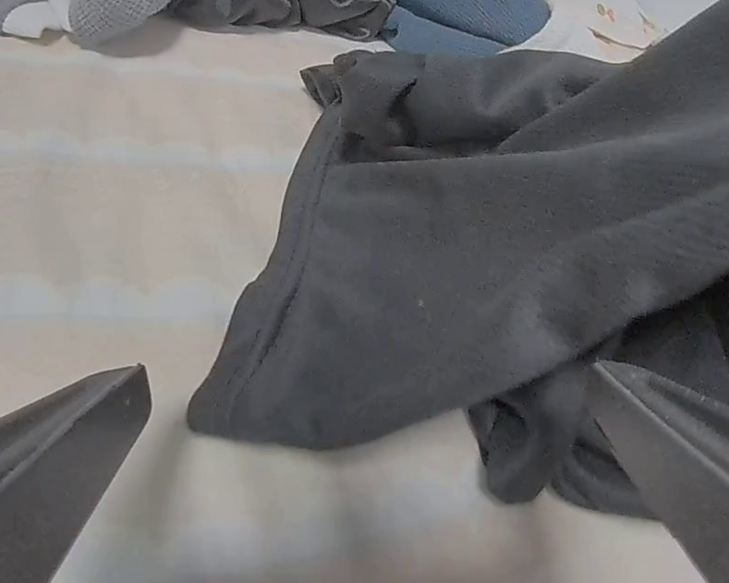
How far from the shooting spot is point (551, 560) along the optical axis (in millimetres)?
142

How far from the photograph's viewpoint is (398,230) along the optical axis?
15.4 centimetres

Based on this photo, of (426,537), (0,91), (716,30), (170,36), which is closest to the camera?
(716,30)

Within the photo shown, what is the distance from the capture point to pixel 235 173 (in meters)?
0.202

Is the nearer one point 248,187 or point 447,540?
point 447,540

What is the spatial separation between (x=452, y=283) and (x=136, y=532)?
4.20 inches

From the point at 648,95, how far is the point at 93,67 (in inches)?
9.92

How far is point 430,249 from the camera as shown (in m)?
0.147

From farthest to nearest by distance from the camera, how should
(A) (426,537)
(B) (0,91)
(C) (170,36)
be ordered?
(C) (170,36), (B) (0,91), (A) (426,537)

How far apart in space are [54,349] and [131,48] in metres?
0.190

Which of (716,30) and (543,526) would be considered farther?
(543,526)

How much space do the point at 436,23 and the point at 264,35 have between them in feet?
0.447

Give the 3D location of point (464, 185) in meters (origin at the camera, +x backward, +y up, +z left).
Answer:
(-0.143, 0.032, -0.031)

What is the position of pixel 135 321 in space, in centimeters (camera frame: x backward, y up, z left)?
(-14.7, -1.2, 7.2)

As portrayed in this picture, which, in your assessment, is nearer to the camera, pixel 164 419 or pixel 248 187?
pixel 164 419

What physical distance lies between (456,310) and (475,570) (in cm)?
7.6

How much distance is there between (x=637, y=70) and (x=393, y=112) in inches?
3.91

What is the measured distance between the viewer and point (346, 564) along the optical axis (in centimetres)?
12.7

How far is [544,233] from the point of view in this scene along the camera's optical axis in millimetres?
124

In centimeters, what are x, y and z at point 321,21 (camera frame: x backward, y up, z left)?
(-31.9, 20.0, 3.4)

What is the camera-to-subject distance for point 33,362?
12.6 cm

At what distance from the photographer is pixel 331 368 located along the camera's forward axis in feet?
0.476

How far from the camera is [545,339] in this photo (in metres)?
0.119
